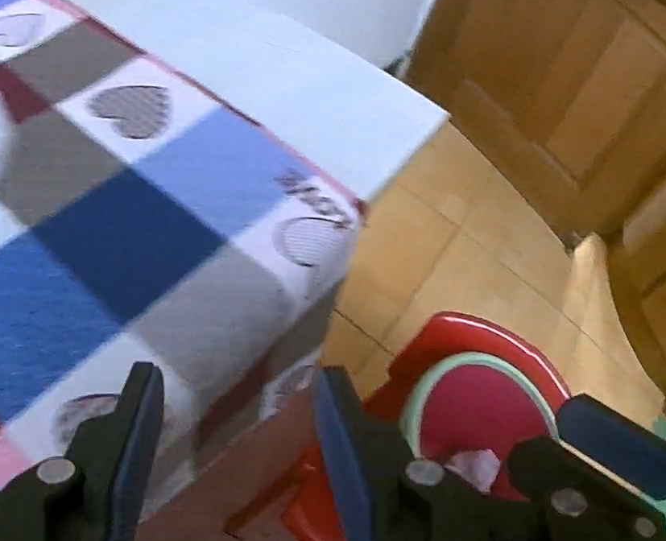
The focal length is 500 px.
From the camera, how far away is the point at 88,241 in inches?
8.54

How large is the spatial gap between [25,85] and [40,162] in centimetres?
7.9

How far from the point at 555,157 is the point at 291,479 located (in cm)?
123.8

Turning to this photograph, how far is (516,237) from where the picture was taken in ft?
4.74

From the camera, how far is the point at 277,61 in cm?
34.2

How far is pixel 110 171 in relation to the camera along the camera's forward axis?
0.801 feet

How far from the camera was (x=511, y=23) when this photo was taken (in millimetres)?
1294

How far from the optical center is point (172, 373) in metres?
0.20

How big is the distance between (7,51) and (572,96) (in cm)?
142.1

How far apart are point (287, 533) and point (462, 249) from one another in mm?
868

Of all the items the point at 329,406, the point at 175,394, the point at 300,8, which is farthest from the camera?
the point at 300,8

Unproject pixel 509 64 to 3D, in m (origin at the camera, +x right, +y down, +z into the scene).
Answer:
(0.576, -0.623, 1.375)

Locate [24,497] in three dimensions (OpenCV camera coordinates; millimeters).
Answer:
(-46, 36, 59)

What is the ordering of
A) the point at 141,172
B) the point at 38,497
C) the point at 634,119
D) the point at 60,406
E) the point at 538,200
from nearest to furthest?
the point at 38,497 < the point at 60,406 < the point at 141,172 < the point at 634,119 < the point at 538,200

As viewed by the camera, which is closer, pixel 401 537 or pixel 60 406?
pixel 401 537

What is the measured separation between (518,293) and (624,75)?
68.7cm

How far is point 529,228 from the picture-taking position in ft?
4.88

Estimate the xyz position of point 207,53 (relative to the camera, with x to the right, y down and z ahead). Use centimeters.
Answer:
(-8.7, -15.8, 32.4)

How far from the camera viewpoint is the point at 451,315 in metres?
0.61

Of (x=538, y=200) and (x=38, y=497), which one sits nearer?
(x=38, y=497)

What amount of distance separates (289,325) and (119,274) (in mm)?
96

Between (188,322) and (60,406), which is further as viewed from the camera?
(188,322)

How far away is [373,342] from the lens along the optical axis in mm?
1098
